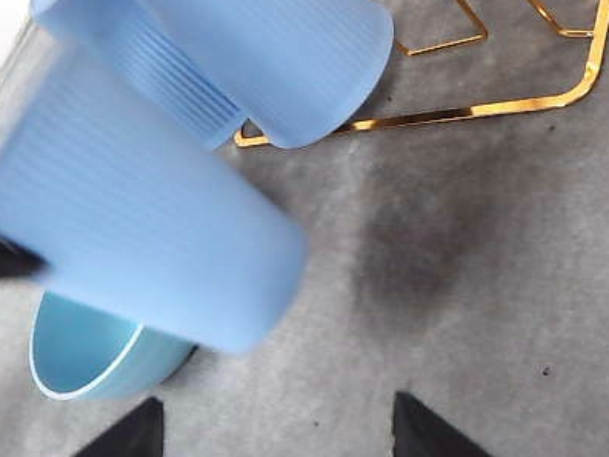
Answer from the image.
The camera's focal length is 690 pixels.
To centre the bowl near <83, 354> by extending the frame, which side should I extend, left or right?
left
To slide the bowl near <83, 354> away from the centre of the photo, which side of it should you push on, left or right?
right
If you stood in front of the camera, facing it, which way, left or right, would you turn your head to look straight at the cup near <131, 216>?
right
